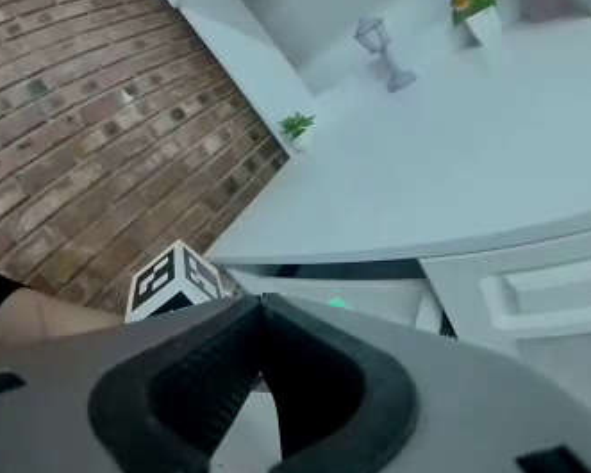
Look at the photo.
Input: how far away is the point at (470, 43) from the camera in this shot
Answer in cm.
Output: 46.1
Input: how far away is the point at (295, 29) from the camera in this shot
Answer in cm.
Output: 67.1
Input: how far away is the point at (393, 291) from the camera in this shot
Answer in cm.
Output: 37.3
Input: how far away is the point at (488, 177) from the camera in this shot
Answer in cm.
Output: 21.9
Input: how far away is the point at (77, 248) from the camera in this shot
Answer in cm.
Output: 44.6
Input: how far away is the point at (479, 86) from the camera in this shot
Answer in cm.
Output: 33.8
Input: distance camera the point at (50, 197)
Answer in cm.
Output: 40.7
